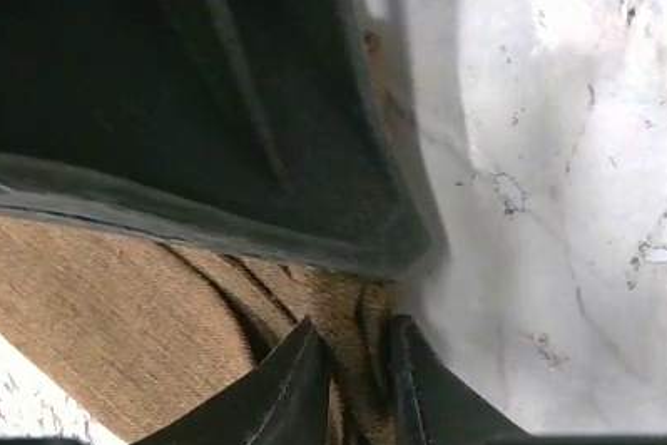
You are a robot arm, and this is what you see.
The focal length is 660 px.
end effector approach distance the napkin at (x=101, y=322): 1.1 inches.
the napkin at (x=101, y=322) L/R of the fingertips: Left.
